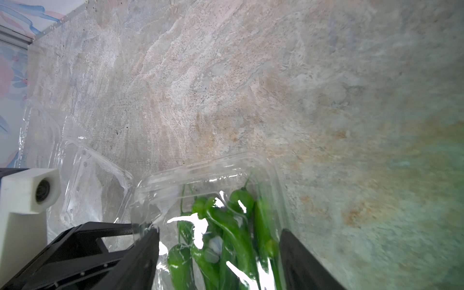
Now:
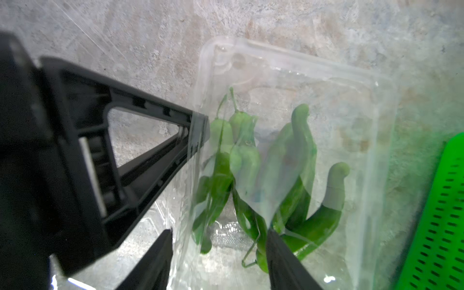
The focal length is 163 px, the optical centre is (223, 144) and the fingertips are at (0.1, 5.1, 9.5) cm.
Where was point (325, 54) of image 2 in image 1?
[272, 117]
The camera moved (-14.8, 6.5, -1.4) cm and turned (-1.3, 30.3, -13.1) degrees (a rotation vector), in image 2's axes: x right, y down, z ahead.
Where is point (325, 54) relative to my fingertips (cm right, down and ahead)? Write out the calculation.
Match in image 1: (272, 117)
Lens distortion: small
With the camera's turn undone = (272, 117) rotated by (1.3, -30.3, 13.1) degrees = (190, 116)
Parallax in x = 190 − 325 = -135 px
Pixels from centre = 190 − 223 = -33 px
Depth = (focal length × move right − pixels from centre × move ahead) ÷ parallax = (163 × (-14.8) − (-33) × (-1.4)) ÷ (-135) = (-2412.4 − 46.2) ÷ (-135) = -2458.6 ÷ (-135) = 18.2 cm
Right of the camera ≈ 11.5 cm
Down from the camera ≈ -9.4 cm
Offset = (right, down, depth) − fingertips = (11.5, -9.4, 18.2) − (0.1, 5.1, 9.5) = (11.4, -14.5, 8.7) cm
Is that point where the fingertips would close? no
